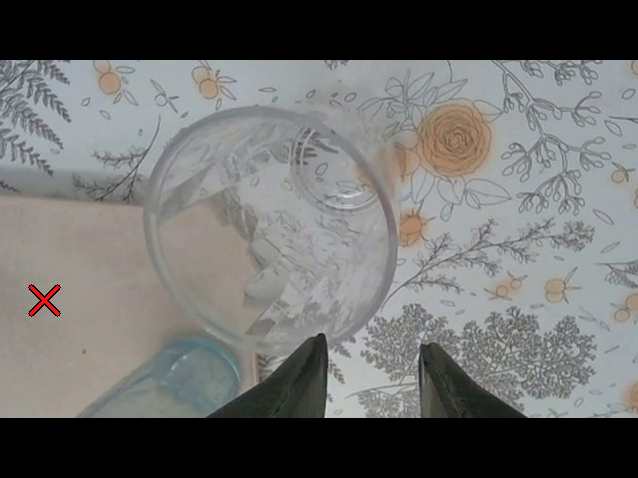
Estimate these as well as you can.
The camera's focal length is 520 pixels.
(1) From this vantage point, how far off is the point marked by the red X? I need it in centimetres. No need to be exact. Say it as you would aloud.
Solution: Thirty-five centimetres.
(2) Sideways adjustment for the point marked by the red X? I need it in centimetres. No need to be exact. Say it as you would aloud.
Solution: Left: twenty-three centimetres.
